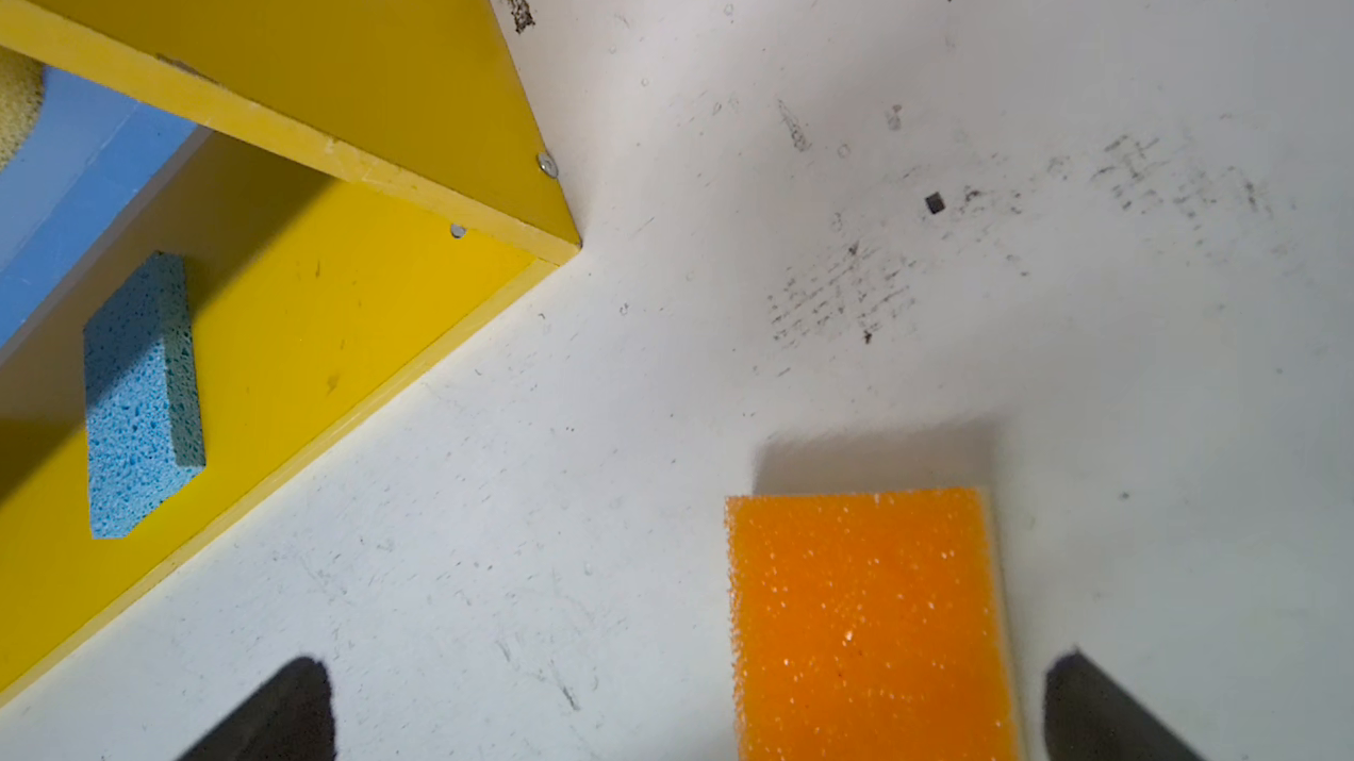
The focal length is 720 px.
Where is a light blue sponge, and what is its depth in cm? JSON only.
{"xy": [134, 338], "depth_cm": 37.4}
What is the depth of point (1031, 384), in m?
0.191
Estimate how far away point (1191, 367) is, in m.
0.175
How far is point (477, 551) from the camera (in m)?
0.270
